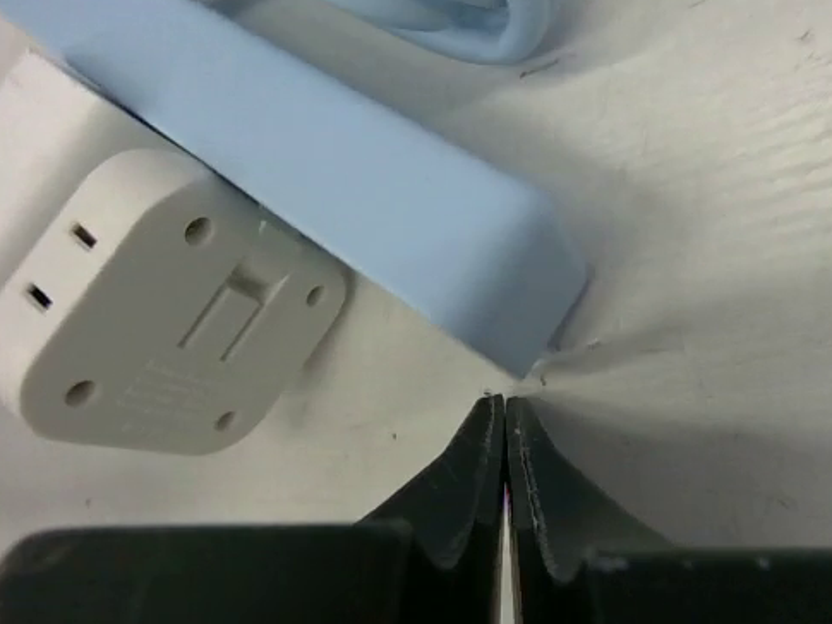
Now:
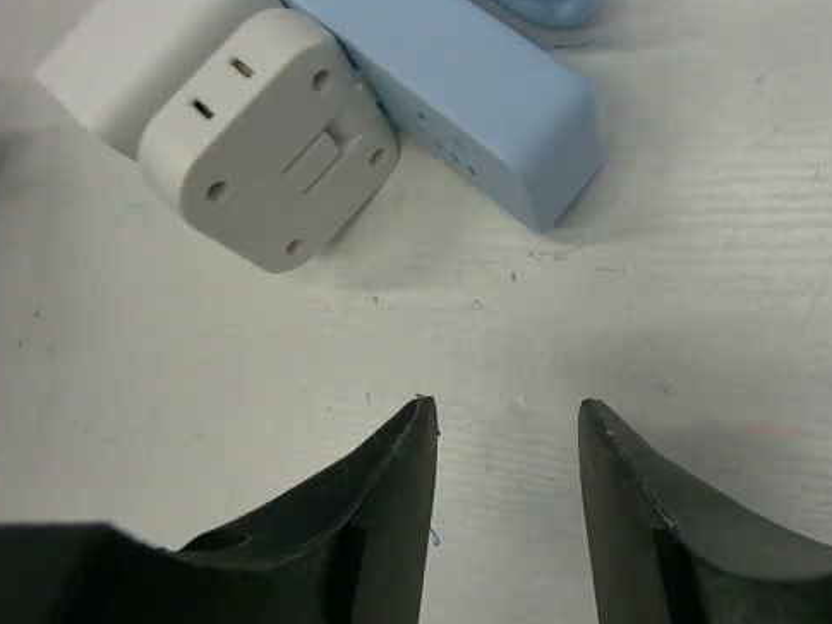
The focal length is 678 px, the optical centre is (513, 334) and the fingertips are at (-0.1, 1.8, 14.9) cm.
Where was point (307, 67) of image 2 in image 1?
[170, 221]
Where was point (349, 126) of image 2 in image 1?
[261, 271]
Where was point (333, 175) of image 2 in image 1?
[257, 331]
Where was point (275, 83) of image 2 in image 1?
[124, 250]
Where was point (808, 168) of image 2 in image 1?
out of view
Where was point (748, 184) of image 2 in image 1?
[827, 189]
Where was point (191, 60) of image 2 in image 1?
[29, 233]
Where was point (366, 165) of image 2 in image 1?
[302, 308]
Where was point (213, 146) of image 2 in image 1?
[54, 343]
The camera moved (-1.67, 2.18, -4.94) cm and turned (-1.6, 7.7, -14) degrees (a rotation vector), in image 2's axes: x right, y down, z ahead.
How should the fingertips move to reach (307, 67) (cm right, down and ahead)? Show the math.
Same point in image 1: (170, 221)
Lens distortion: small
Corrected for the turn = (170, 221) rotated by (1.6, -7.7, 14) degrees = (89, 93)
Disparity in x = 89 - 307 = -218 px
Pixels from centre = 89 - 513 = -424 px
Depth = (focal length × move right - pixels from centre × move ahead) / disparity = (678 × (-1.67) - (-424) × (-4.94)) / (-218) = (-1132.26 - 2094.56) / (-218) = -3226.82 / (-218) = 14.8 cm
Right of the camera = (x - centre x) × depth / focal length = (307 - 513) × 14.8 / 678 = -4.5 cm
Down from the camera = (y - centre y) × depth / focal length = (67 - 334) × 14.8 / 678 = -5.8 cm
Offset = (right, down, depth) - fingertips = (-4.5, -5.8, 14.8) - (-0.1, 1.8, 14.9) = (-4.4, -7.6, -0.1) cm
Between the fingers? no
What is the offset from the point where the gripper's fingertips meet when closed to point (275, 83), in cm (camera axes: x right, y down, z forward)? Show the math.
Same point in image 1: (124, 250)
Lens distortion: small
Corrected for the turn = (124, 250) rotated by (1.6, -7.7, 14) degrees = (29, 110)
Disparity in x = 29 - 275 = -246 px
Pixels from centre = 29 - 513 = -484 px
Depth = (focal length × move right - pixels from centre × move ahead) / disparity = (678 × (-1.67) - (-484) × (-4.94)) / (-246) = (-1132.26 - 2390.96) / (-246) = -3523.22 / (-246) = 14.3 cm
Right of the camera = (x - centre x) × depth / focal length = (275 - 513) × 14.3 / 678 = -5.0 cm
Down from the camera = (y - centre y) × depth / focal length = (83 - 334) × 14.3 / 678 = -5.3 cm
Offset = (right, down, depth) - fingertips = (-5.0, -5.3, 14.3) - (-0.1, 1.8, 14.9) = (-4.9, -7.1, -0.6) cm
Between the fingers? no
